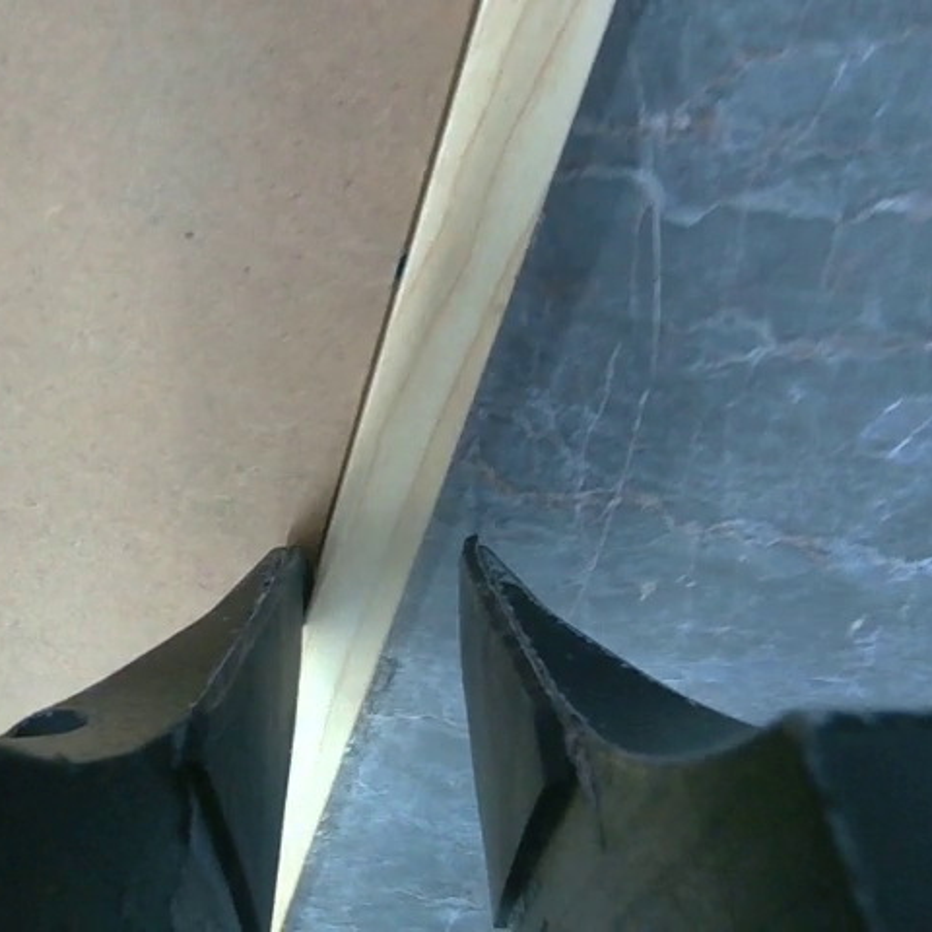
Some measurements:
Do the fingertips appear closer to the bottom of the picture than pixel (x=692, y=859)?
No.
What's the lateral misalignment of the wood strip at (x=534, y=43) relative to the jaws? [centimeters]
Right: 2.1 cm.
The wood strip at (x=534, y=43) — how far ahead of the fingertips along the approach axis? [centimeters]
3.5 cm.
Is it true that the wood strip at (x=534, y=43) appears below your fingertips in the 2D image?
No.
